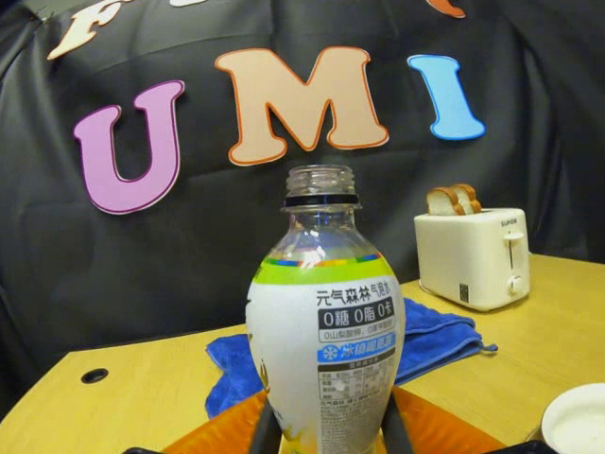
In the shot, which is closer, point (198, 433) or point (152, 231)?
point (198, 433)

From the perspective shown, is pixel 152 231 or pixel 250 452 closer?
pixel 250 452

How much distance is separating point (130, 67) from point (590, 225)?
4.364 feet

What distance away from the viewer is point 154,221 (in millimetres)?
561

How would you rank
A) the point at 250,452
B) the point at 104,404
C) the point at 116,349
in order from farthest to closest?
the point at 116,349 → the point at 104,404 → the point at 250,452

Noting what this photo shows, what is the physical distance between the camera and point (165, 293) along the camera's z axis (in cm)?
56.6

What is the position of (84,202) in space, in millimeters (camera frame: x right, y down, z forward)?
(-479, -75, 538)

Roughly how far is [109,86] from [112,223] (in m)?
0.378

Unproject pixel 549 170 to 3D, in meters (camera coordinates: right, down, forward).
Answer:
(0.690, -0.209, 0.637)

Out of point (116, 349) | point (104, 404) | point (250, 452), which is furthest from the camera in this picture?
point (116, 349)

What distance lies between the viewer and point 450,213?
17.86 inches

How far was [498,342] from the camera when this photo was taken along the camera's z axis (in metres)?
0.280

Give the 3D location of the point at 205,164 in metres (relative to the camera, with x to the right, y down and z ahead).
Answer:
(-0.194, -0.144, 0.572)

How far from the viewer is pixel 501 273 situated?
1.153 feet

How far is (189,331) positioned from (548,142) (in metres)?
1.077

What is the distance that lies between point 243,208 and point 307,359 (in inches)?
20.60

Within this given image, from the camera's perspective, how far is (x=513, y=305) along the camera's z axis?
36.2 cm

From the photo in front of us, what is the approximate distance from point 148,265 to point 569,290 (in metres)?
0.789

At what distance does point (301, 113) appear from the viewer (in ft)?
1.949

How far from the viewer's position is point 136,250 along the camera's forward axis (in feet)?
1.827

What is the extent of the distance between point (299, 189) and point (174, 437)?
30.9 centimetres

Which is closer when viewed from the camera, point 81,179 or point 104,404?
point 104,404

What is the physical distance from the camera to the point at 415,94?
646 mm
